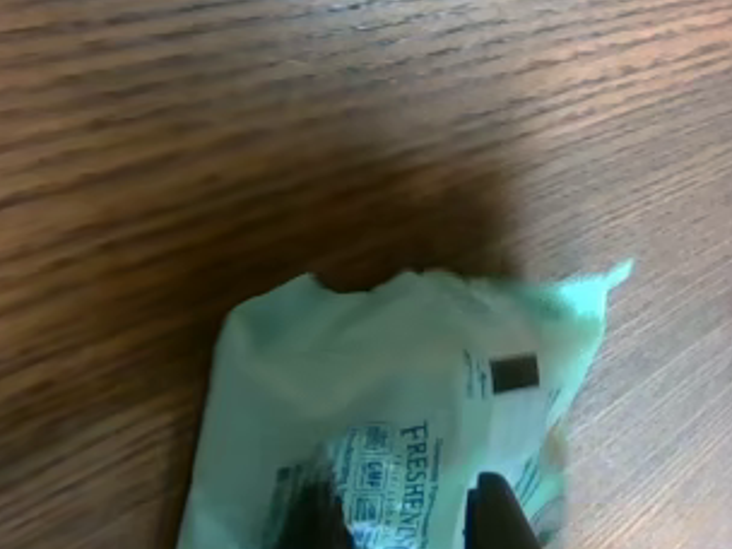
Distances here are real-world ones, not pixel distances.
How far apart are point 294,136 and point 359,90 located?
1.1 cm

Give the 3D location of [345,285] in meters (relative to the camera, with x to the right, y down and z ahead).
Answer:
(-0.003, 0.001, 0.114)

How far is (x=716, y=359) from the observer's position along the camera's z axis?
0.765ft

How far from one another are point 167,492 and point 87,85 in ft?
0.18

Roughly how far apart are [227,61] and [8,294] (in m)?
0.03

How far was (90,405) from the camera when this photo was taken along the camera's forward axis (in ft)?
0.31

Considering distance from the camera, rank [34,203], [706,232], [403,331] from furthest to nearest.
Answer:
[706,232]
[403,331]
[34,203]

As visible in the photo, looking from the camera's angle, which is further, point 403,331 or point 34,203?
point 403,331

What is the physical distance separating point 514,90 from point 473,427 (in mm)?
52

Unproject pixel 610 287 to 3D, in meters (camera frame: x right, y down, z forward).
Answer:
(0.054, 0.003, 0.168)

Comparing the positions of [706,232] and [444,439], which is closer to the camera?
[444,439]

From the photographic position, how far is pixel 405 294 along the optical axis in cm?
10.8

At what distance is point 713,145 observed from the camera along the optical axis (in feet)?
0.57

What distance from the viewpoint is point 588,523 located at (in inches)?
8.49

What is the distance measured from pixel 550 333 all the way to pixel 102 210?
6.6cm

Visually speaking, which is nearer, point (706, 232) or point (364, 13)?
point (364, 13)

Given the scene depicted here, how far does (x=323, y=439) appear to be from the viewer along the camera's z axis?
0.314 feet

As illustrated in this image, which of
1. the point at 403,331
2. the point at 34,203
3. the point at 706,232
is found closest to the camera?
the point at 34,203

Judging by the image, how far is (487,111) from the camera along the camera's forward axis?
11.8 centimetres

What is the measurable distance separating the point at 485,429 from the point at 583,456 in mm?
100

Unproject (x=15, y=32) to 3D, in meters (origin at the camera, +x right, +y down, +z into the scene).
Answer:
(-0.032, -0.022, 0.073)

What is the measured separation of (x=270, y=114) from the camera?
0.09 metres

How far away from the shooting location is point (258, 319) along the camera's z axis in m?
0.10
